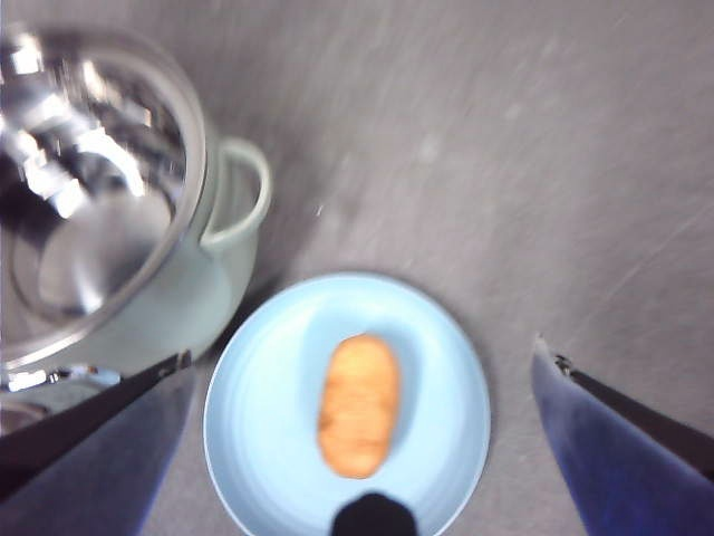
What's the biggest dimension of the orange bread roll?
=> 91 millimeters
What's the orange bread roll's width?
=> 50 millimeters
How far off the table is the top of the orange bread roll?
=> 59 millimeters
